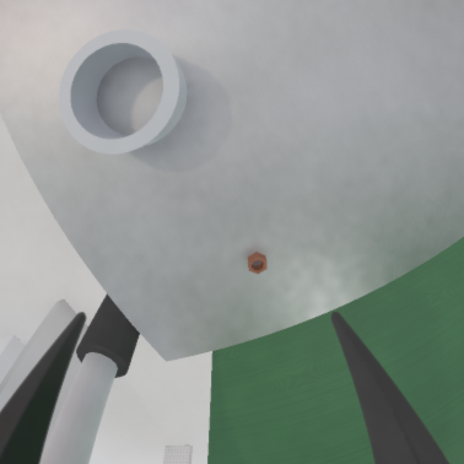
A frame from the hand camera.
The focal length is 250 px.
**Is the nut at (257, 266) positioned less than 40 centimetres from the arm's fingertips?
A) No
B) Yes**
B) Yes

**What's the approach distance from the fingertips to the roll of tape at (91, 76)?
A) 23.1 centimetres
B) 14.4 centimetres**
B) 14.4 centimetres

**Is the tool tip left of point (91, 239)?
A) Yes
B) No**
B) No

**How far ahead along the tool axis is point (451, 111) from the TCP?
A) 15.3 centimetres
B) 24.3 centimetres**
A) 15.3 centimetres

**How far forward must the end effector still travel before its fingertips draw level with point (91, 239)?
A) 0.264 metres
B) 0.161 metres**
B) 0.161 metres

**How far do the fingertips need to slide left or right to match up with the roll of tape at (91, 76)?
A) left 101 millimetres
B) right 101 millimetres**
A) left 101 millimetres

